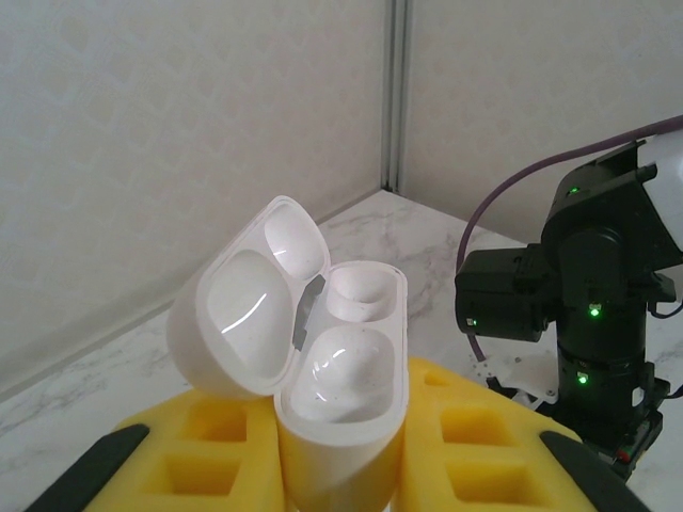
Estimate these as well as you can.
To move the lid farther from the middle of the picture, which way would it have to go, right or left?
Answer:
left
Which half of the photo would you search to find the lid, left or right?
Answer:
left
